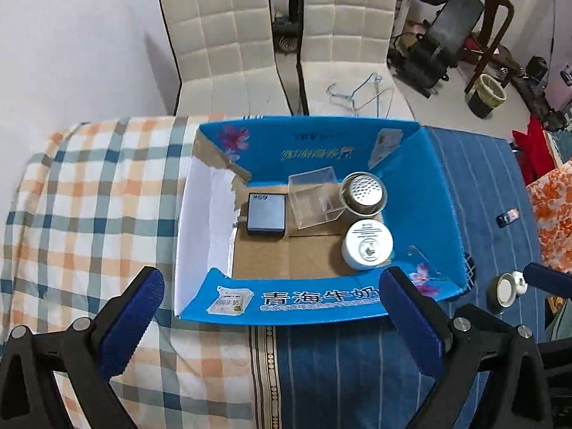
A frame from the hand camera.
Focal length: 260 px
**Question:** Find the distance between the white round tin at (x=367, y=245) and the dark box at (x=267, y=214).
a. 145 mm
b. 88 mm
c. 393 mm
d. 239 mm
**Answer:** a.

**Question:** Give your best guess for how wide the dark box is.
a. 77 mm
b. 38 mm
c. 110 mm
d. 54 mm
**Answer:** d.

**Question:** Estimate the camera's range to the white round tin.
a. 43 mm
b. 85 mm
c. 167 mm
d. 329 mm
**Answer:** d.

**Question:** Which is closer to where the photo was taken from, the perforated metal cup or the blue carton?
a. the perforated metal cup
b. the blue carton
**Answer:** b.

**Question:** depth of the dark box
a. 796 mm
b. 247 mm
c. 539 mm
d. 364 mm
**Answer:** d.

**Question:** What depth would a depth sensor at the camera report for the plaid cloth?
a. 412 mm
b. 214 mm
**Answer:** a.

